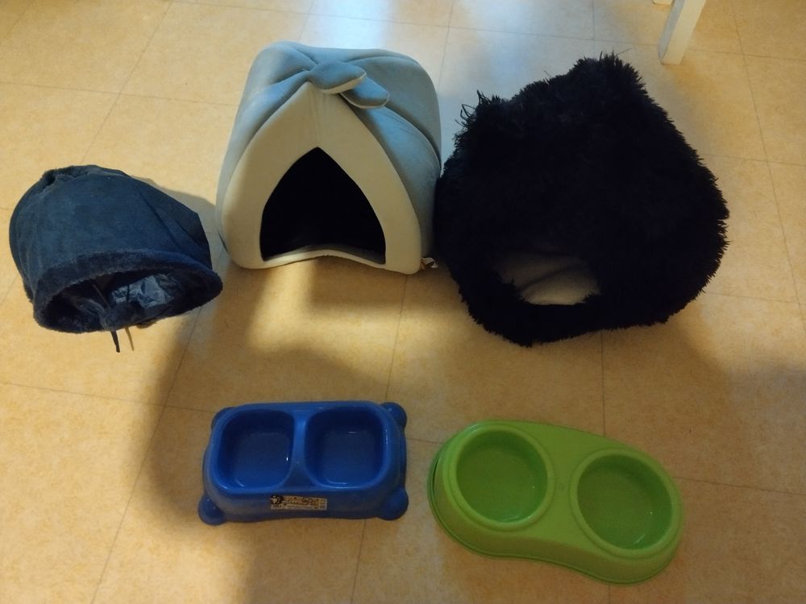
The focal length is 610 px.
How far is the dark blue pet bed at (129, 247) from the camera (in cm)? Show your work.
Opposite edges: (11, 257), (211, 257)
Real size ≈ 30.4 cm
Apparent size = 211 − 11 = 200 px
Depth = focal length × real size ÷ apparent size = 610 × 30.4 ÷ 200 = 92.7 cm
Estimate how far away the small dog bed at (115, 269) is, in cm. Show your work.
Opposite edges: (10, 253), (210, 253)
Real size ≈ 30.5 cm
Apparent size = 210 − 10 = 200 px
Depth = focal length × real size ÷ apparent size = 610 × 30.5 ÷ 200 = 93.0 cm
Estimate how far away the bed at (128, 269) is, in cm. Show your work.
Opposite edges: (12, 257), (210, 257)
Real size ≈ 30.3 cm
Apparent size = 210 − 12 = 198 px
Depth = focal length × real size ÷ apparent size = 610 × 30.3 ÷ 198 = 93.3 cm
